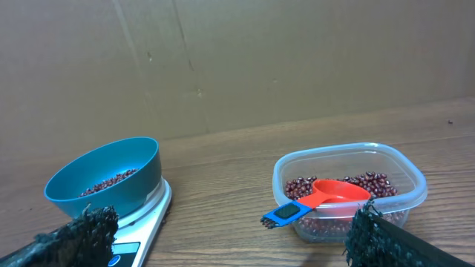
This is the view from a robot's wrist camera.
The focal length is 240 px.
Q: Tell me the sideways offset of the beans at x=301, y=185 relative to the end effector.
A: 3.5 inches to the right
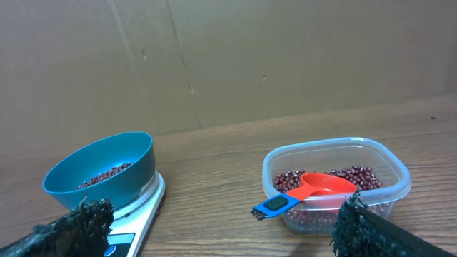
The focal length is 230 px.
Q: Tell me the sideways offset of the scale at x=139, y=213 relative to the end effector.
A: 5.3 inches to the left
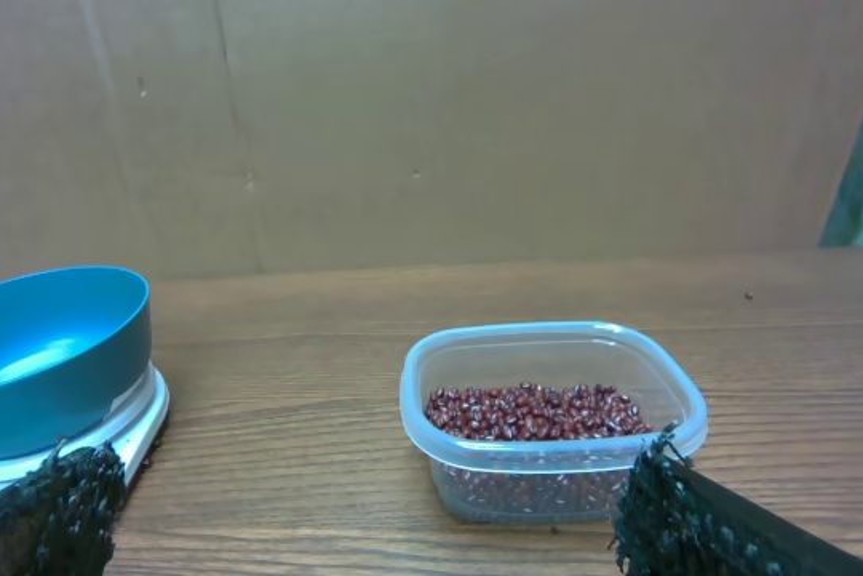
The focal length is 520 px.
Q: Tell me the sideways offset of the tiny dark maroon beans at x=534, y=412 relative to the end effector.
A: 3.7 inches to the right
